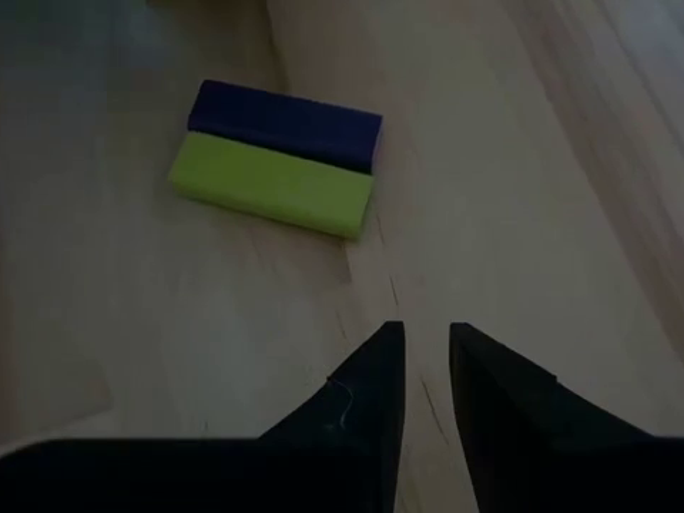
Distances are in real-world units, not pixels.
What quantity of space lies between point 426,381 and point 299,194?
0.08m

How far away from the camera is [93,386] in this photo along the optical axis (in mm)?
169

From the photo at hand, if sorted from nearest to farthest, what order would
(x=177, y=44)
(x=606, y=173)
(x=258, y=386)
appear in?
(x=258, y=386), (x=606, y=173), (x=177, y=44)

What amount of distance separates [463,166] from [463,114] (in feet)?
0.09

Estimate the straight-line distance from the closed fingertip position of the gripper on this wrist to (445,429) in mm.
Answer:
67

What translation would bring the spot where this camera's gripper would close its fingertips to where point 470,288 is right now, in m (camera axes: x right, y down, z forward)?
(0.029, -0.007, 0.068)

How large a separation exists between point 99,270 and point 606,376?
195mm

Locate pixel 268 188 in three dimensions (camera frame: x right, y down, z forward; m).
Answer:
(-0.027, -0.025, 0.178)

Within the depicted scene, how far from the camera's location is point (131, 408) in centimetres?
16.5

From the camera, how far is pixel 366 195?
17.4 centimetres

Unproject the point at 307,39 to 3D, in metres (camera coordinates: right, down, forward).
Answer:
(-0.016, -0.102, 0.219)

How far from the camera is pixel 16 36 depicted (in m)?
0.22

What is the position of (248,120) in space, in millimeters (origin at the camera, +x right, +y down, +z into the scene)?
(-36, -54, 187)

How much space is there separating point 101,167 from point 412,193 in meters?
0.13

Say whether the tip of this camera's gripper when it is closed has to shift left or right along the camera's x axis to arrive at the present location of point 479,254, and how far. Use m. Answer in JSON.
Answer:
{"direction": "right", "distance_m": 0.034}

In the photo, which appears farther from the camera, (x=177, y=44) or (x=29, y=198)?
(x=177, y=44)

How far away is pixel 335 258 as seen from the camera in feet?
0.59

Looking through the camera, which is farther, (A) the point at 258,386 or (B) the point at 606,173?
(B) the point at 606,173

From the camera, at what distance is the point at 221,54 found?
217 millimetres

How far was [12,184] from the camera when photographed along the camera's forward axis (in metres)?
0.20

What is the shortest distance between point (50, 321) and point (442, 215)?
0.15m

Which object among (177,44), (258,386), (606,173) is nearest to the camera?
(258,386)

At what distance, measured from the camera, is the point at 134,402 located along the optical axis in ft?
0.55

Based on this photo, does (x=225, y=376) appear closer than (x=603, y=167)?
Yes

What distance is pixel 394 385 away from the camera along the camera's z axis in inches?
2.82

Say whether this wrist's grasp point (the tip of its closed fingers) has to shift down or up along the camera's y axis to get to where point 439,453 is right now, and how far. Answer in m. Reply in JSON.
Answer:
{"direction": "down", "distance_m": 0.049}

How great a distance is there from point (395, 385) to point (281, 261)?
11.5 cm
